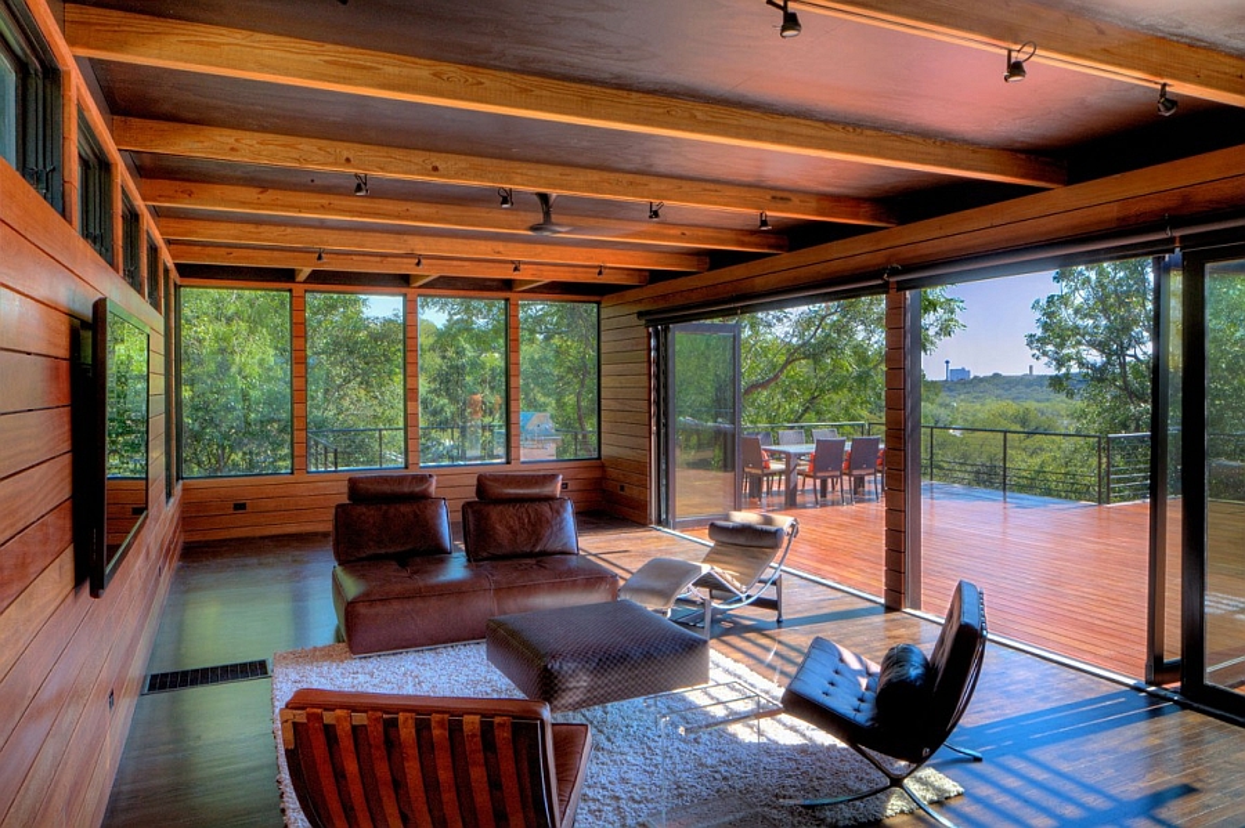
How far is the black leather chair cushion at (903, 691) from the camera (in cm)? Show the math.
Endpoints: (911, 644), (895, 727)
Physical size ≈ 29.9 cm
Size in the image = √((911 − 895)² + (727 − 644)²) = 85 px
Focal length ≈ 810 px
Distance = focal length × physical size ÷ size in the image = 810 × 29.9 ÷ 85 = 284.9 cm
